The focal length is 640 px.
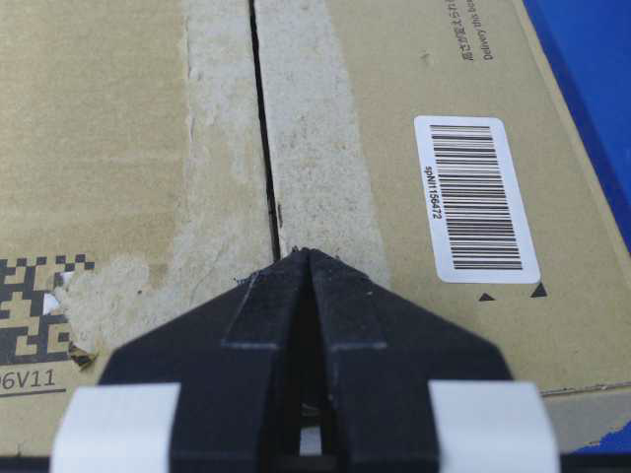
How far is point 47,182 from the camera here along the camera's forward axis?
0.593 feet

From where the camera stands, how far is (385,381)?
0.086 m

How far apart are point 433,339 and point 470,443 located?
2.3cm

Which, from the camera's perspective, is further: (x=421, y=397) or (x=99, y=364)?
(x=99, y=364)

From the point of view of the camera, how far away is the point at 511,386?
84 mm

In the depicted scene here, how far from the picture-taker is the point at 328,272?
5.50 inches

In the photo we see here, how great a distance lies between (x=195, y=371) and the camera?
0.090 meters

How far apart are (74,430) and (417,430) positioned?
0.043 m

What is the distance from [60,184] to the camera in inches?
7.12

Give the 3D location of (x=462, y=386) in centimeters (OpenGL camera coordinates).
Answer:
(2.0, -1.9, -8.4)

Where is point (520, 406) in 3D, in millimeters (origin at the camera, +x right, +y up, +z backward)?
(26, -20, -80)

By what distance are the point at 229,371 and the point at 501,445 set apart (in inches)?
1.46

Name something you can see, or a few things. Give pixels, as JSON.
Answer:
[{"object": "barcode label", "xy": [478, 195]}]

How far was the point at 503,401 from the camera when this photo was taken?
0.081 meters

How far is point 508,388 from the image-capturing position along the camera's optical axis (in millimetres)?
84

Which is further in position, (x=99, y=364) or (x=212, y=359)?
(x=99, y=364)

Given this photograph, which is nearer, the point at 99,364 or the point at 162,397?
the point at 162,397
